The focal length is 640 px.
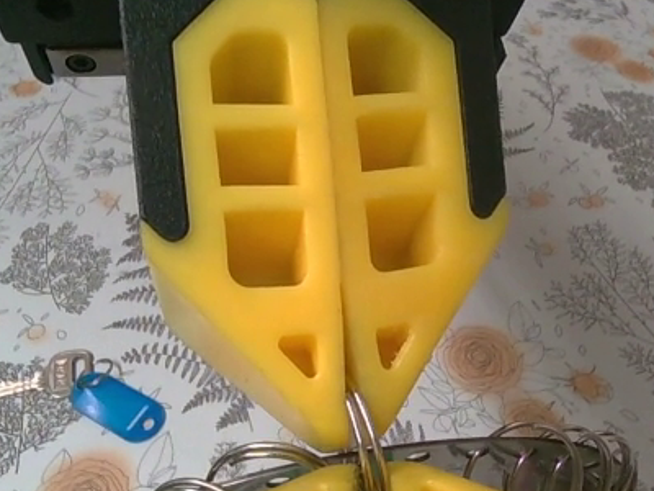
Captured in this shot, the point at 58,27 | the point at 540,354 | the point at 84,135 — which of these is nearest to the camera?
the point at 58,27

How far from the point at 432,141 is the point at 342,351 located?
0.03 m

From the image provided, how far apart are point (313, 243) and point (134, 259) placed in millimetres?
303

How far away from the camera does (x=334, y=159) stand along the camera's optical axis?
87 mm

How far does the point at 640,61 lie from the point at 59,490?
502mm

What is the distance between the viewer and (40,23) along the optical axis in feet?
0.37

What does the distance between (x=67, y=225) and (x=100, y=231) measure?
2.2cm

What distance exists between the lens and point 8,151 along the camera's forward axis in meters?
0.43

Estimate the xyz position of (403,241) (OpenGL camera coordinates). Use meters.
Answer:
(0.012, 0.001, -0.097)

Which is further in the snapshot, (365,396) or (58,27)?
(58,27)

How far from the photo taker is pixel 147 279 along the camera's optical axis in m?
0.36

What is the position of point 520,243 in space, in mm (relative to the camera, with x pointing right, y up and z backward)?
(115, 1, -373)

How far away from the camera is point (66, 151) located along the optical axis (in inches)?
16.99

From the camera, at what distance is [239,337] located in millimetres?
82

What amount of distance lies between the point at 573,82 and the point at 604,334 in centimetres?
23.5

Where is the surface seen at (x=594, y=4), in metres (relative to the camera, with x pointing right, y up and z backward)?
(0.244, 0.220, -0.566)

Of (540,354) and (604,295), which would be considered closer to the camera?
(540,354)

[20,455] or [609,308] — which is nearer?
[20,455]

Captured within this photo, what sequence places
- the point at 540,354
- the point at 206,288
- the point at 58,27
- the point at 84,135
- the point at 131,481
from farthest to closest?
1. the point at 84,135
2. the point at 540,354
3. the point at 131,481
4. the point at 58,27
5. the point at 206,288

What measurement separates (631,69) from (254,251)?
500mm

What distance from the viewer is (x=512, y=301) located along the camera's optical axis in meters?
0.34

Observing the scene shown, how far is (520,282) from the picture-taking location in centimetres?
35.4

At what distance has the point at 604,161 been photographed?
1.383ft
